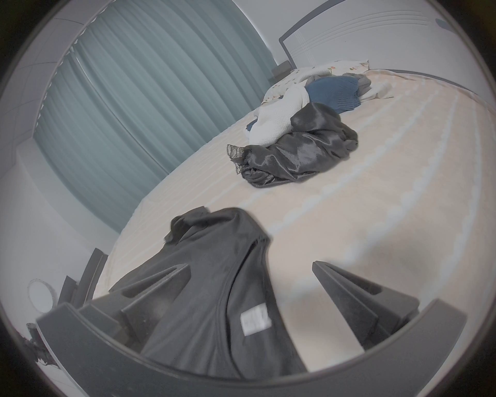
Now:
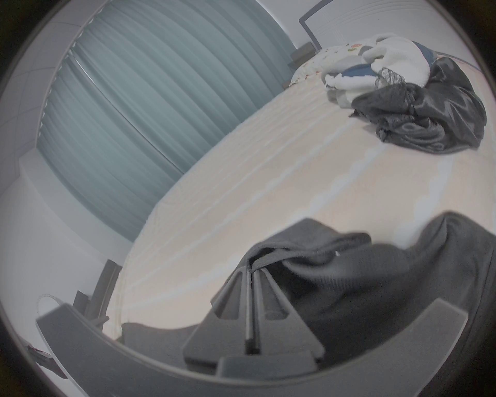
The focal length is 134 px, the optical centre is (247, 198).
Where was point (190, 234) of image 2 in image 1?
[160, 221]
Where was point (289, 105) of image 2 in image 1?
[242, 131]
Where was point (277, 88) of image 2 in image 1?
[255, 101]
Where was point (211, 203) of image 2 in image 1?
[174, 203]
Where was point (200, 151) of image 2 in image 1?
[184, 155]
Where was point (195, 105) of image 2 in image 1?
[181, 114]
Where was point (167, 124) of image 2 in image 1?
[155, 129]
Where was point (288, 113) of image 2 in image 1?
[235, 140]
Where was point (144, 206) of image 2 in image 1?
[132, 201]
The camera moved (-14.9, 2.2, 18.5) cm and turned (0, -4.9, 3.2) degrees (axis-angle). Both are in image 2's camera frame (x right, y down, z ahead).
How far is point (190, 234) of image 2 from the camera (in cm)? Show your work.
Same point in image 1: (160, 221)
Lens distortion: too large to triangulate
Estimated depth ≈ 26.7 cm
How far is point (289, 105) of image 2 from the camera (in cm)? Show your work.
Same point in image 1: (242, 131)
Lens distortion: too large to triangulate
Estimated depth ≈ 43.0 cm
